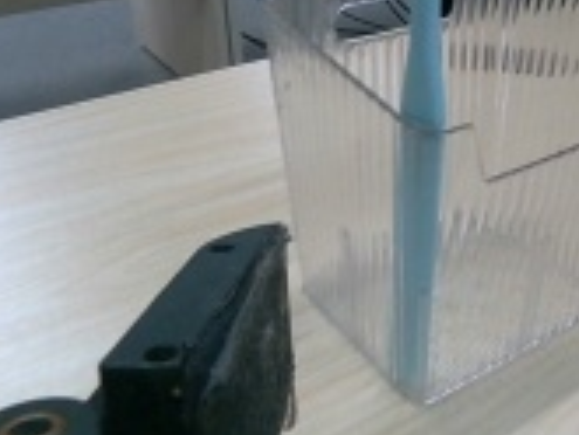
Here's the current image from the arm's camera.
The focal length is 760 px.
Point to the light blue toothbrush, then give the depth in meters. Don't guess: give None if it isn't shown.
<426, 117>, 0.184 m

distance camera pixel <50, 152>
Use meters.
It's about 0.402 m away.

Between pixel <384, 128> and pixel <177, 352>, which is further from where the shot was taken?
Pixel <384, 128> is further away.

